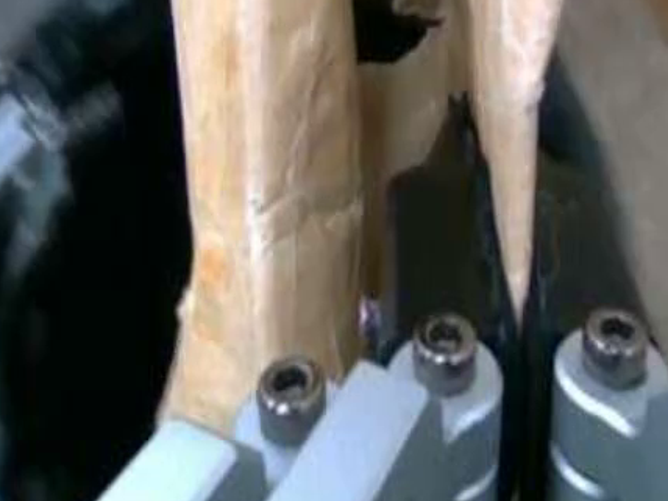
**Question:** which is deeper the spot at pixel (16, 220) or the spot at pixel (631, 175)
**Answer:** The spot at pixel (631, 175)

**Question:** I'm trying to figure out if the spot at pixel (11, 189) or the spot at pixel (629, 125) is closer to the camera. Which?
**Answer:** The spot at pixel (11, 189)

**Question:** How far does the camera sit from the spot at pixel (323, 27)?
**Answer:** 12.3 cm

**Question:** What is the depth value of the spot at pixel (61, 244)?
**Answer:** 32.3 cm

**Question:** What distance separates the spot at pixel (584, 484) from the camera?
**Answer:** 9.4 cm

